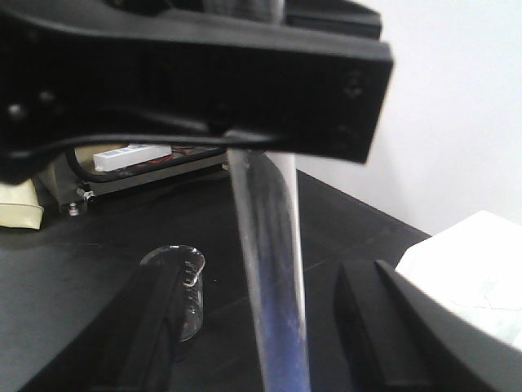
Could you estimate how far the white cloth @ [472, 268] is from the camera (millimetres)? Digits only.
577

